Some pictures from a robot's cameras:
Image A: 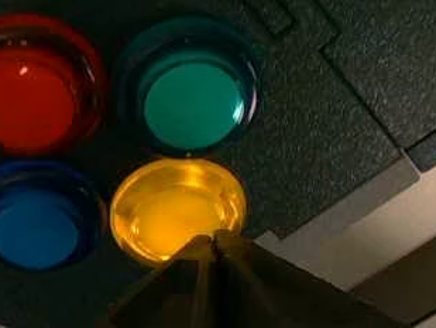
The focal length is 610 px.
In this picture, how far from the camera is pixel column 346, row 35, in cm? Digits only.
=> 13.0
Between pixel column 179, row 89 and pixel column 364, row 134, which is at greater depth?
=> pixel column 364, row 134
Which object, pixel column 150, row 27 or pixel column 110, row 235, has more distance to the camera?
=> pixel column 110, row 235
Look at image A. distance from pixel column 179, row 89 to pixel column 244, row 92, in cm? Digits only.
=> 1.4
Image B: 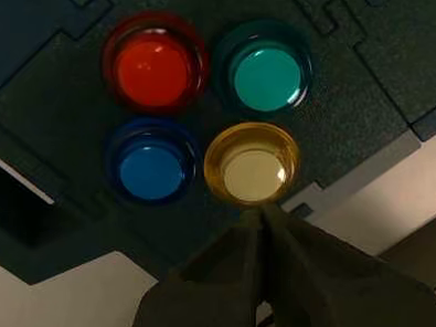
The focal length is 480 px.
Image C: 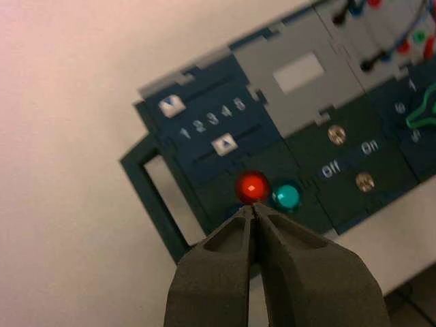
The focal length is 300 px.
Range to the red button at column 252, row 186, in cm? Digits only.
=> 27.2
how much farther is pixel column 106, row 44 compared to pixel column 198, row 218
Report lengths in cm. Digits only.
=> 10.4
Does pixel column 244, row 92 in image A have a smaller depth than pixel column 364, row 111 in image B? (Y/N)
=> Y
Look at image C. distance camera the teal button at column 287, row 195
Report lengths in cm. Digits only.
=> 27.3
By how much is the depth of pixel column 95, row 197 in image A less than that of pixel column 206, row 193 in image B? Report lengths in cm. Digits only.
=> 3.0
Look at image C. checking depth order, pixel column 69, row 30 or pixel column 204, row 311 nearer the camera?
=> pixel column 204, row 311
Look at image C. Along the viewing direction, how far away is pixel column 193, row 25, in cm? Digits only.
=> 38.6
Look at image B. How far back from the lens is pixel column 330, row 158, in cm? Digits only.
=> 16.8
